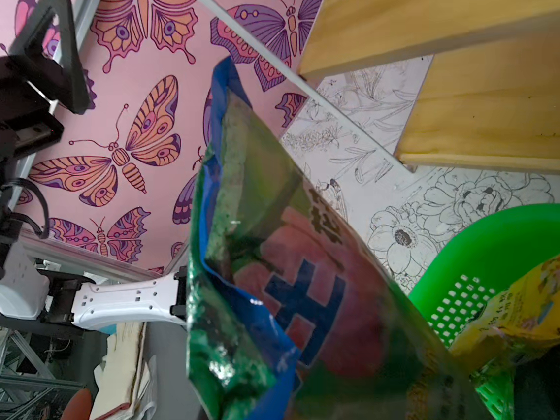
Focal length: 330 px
[request] Find the difference in distance from the camera, the point at (445, 134) versus the point at (504, 297). (Unit: mm)
[reply] approx. 168 millimeters
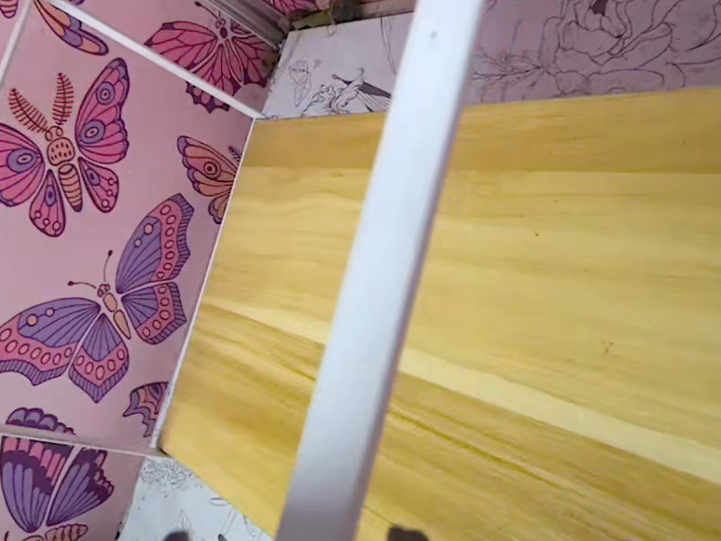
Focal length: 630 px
[request] Find the difference in distance from the camera, the point at (139, 360) versus the point at (340, 425). (Unit: mm)
[reply] approx. 733 millimeters
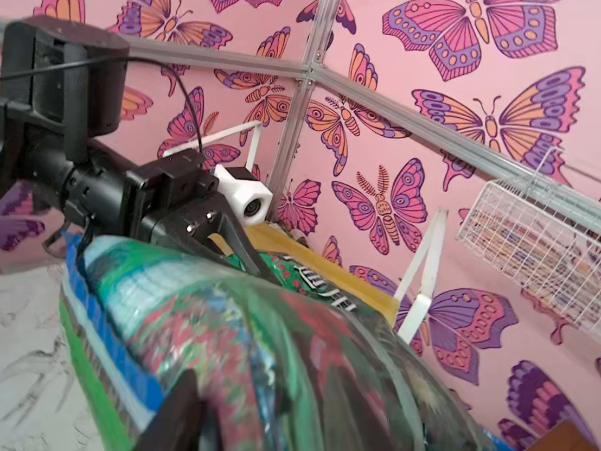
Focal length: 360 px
[request] Find the difference in distance from the camera, the point at (138, 121) versus the point at (95, 6). (Unit: mm)
[reply] approx. 151 millimeters
